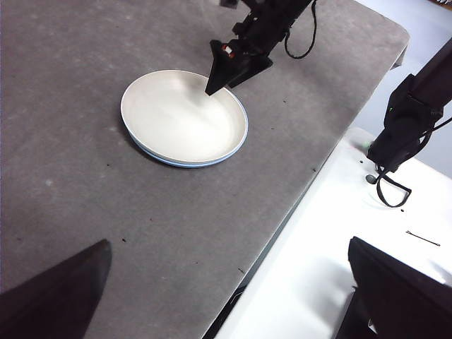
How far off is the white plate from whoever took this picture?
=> As far as I can tell, the white plate is 0.535 m from the camera.
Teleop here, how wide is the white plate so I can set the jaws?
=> The true width of the white plate is 0.205 m.
